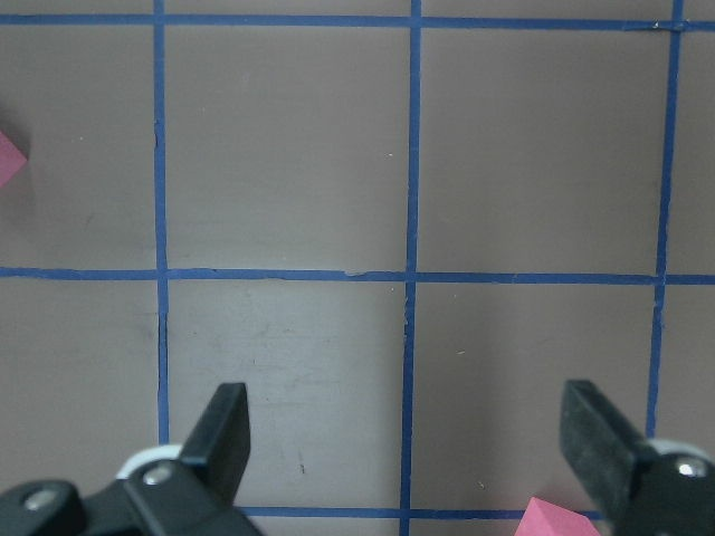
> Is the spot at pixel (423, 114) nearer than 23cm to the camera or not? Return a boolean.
False
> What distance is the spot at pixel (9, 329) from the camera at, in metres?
0.507m
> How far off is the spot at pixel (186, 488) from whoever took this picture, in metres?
0.095m
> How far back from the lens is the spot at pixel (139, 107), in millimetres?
491mm
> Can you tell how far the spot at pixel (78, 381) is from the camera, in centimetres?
51.1cm
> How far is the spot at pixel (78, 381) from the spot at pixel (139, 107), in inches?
10.7in
